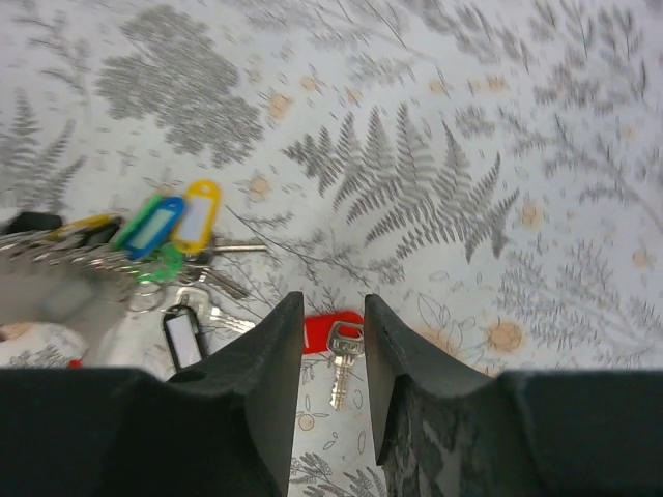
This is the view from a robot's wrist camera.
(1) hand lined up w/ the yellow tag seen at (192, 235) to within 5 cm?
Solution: No
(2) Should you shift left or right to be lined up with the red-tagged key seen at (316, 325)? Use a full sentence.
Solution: With the gripper as reference, the red-tagged key seen at (316, 325) sits to the left.
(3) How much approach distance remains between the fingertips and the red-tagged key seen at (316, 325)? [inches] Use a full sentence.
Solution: Ignoring sideways offset, the red-tagged key seen at (316, 325) is ahead of the fingertips along the approach axis by 1.7 in.
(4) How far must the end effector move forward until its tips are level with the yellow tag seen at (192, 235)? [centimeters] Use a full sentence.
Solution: The approach-axis offset between the TCP and the yellow tag seen at (192, 235) is 8.8 cm.
